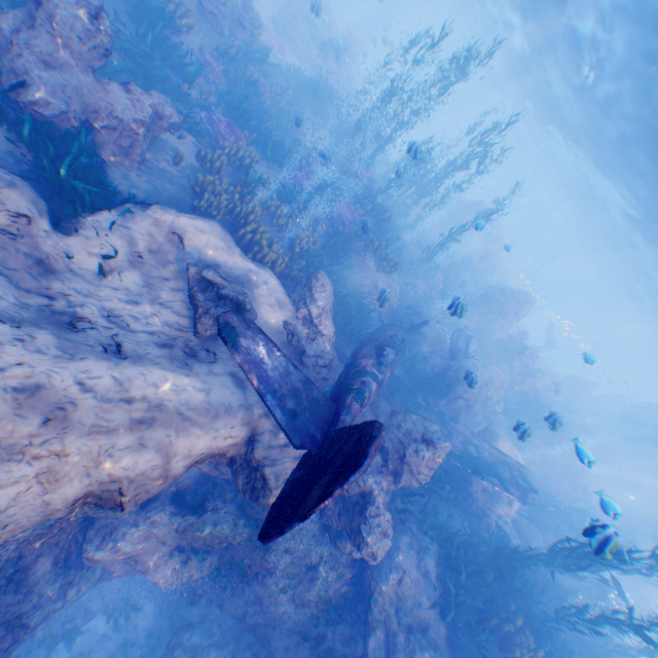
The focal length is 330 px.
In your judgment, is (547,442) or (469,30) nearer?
(547,442)

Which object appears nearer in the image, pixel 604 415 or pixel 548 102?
pixel 548 102

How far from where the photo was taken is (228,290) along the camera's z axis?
6277 millimetres

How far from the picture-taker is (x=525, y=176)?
216 ft

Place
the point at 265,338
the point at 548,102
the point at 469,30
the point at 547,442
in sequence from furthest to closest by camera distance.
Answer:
the point at 469,30 → the point at 548,102 → the point at 547,442 → the point at 265,338

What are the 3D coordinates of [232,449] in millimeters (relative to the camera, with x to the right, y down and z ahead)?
(-1795, 2256, 6145)

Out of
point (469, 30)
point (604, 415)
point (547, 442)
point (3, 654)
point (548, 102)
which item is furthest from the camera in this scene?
point (469, 30)

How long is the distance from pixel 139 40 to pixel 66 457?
12207mm

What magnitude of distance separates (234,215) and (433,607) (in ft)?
38.5

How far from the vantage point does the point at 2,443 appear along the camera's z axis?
145 inches

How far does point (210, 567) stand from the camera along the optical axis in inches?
348

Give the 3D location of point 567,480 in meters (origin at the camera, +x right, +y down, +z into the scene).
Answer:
(14.10, 8.98, 19.48)

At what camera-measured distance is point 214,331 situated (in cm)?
602

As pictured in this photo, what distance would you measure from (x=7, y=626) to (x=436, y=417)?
36.8 feet

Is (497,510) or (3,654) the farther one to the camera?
(497,510)

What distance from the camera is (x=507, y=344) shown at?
22.1 m

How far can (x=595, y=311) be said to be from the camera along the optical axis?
54469mm

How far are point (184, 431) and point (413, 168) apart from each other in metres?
14.9

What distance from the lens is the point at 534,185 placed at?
6262cm

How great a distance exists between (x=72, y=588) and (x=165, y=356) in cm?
590

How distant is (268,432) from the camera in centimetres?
631

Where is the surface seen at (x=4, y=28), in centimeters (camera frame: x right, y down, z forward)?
(-594, -551, 603)

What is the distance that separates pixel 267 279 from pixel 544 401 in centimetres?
2042
